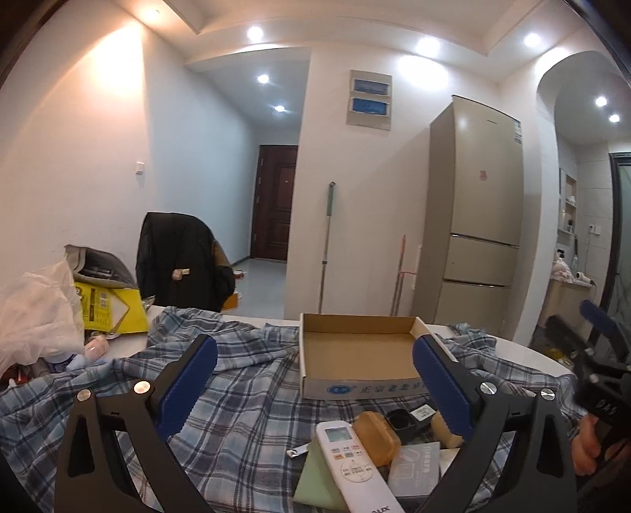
Q: What is the depth value of point x=241, y=311? Measure in meters.
A: 2.23
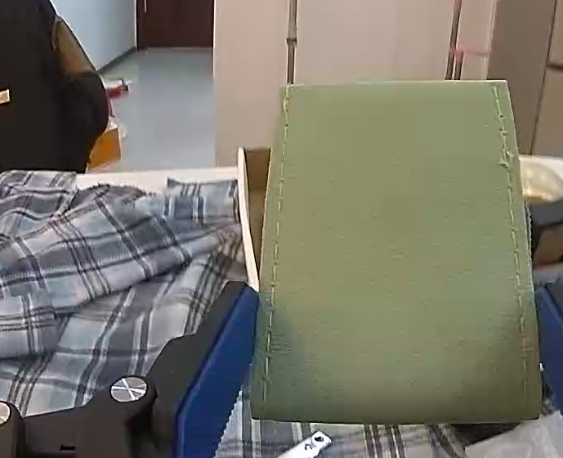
Q: What is the depth value of point x=57, y=401? Measure in meters.
A: 0.24
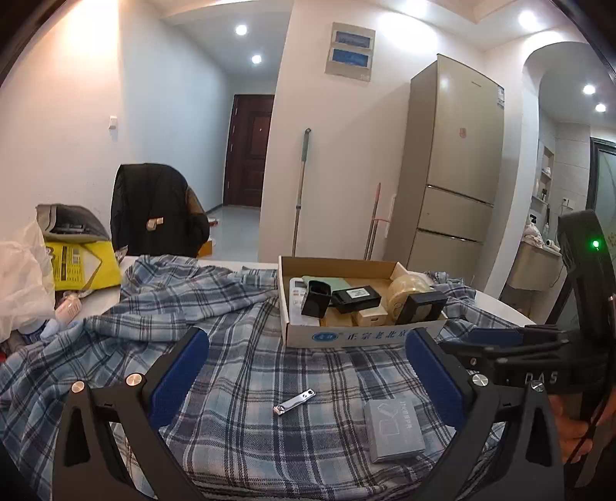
Q: What is the depth value of point x=384, y=209? Measure in meters.
A: 1.62
